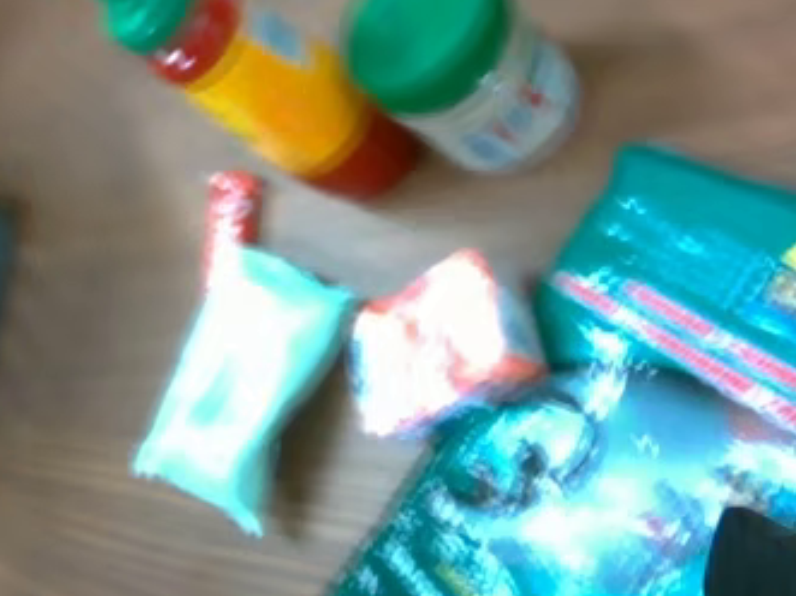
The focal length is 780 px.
If this photo were rotated 90 degrees counterclockwise, would the packet located at (268,332) end up nearer the bottom or top?
=> Bottom
If the gripper is at the image centre, which way, right or left, must it move in the image to get away from the packet located at (268,332)?
=> Right
